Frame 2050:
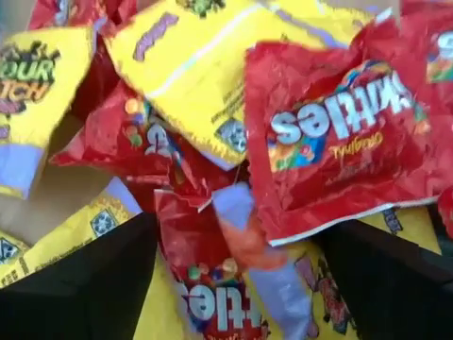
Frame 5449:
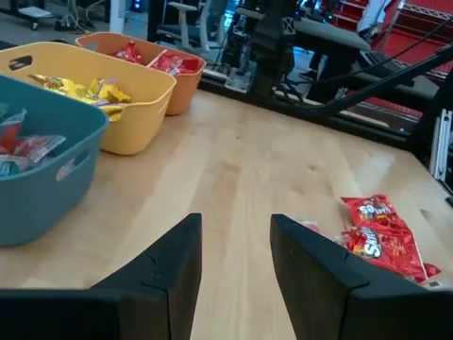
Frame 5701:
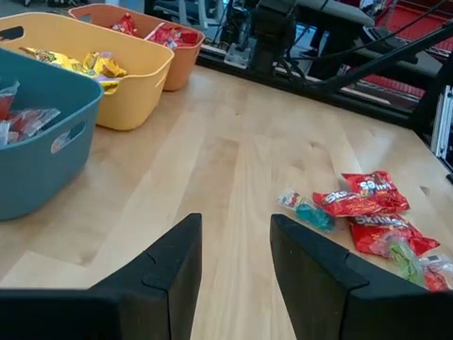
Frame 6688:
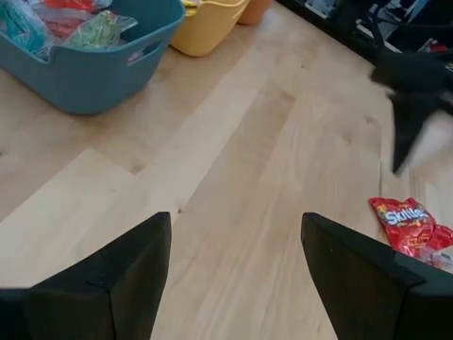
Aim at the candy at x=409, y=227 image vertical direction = down
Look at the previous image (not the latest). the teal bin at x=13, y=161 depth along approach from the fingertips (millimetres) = 92
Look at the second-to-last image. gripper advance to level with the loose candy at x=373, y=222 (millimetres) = 195
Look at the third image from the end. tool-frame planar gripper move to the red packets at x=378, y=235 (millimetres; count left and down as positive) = -165, +118
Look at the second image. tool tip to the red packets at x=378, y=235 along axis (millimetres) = 185
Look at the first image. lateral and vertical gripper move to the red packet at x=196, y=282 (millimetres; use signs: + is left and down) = +15, +10
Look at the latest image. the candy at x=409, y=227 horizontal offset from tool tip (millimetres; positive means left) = -202
